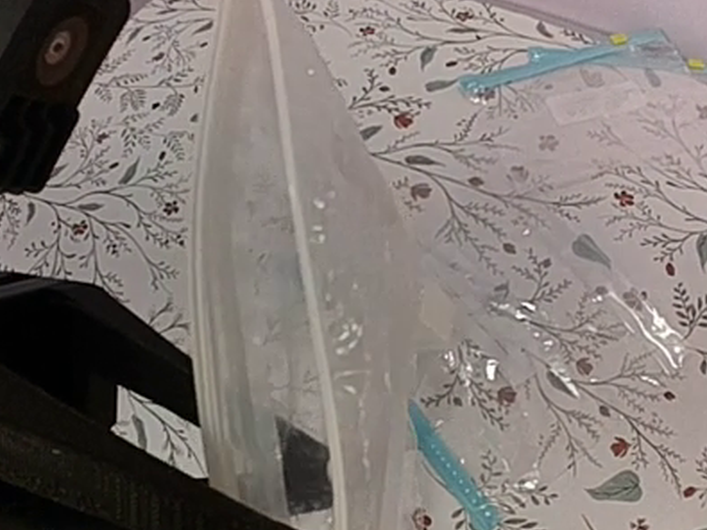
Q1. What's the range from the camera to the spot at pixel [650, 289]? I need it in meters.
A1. 0.377 meters

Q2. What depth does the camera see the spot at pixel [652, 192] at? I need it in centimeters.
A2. 41.3 centimeters

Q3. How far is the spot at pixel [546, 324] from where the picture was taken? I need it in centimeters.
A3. 37.9 centimeters

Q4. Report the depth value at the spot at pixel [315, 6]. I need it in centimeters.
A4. 59.1 centimeters

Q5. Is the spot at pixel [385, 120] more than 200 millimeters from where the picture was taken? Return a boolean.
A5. true

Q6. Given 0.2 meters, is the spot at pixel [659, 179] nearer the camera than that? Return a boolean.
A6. false

